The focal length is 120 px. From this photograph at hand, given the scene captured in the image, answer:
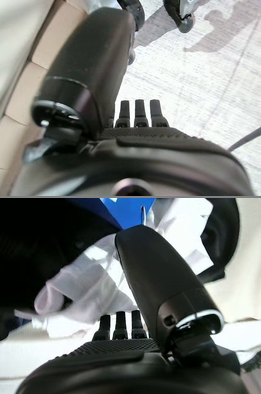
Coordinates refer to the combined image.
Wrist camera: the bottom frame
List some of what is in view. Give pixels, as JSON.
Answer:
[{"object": "white garment", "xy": [93, 296]}]

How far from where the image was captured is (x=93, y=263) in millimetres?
140

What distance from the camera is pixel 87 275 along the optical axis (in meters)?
0.142

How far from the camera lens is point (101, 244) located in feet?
0.443
